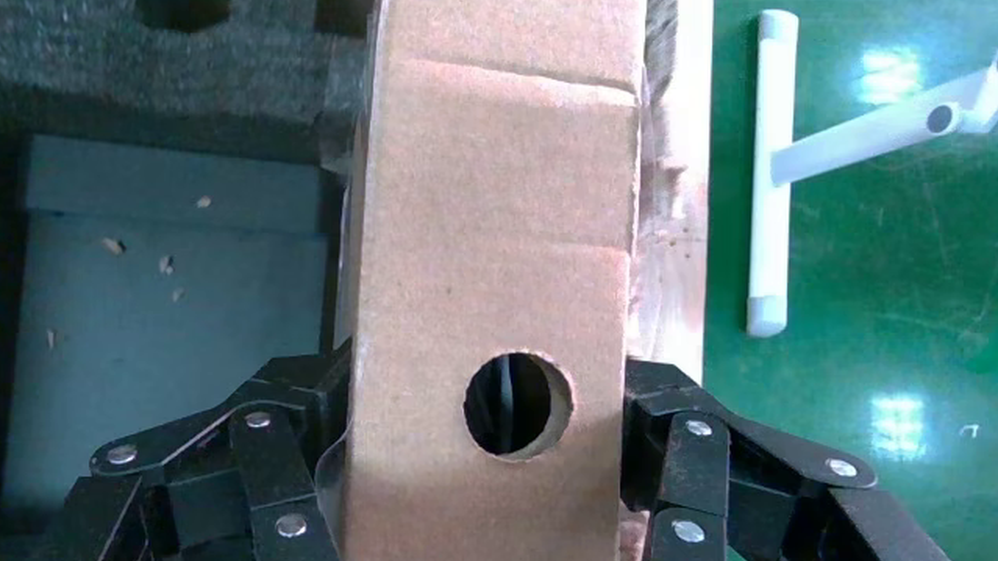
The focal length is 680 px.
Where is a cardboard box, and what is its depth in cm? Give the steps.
Location: (497, 155)
Edge pixels: (358, 279), (625, 293)
Size in the image = sqrt((625 - 358)^2 + (293 - 279)^2) = 267 px
Real size: about 5.0 cm
Distance = focal length * real size / size in the image = 680 * 5.0 / 267 = 12.7 cm
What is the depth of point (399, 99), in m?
0.124
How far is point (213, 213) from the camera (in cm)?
38.6
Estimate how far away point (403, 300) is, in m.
0.124
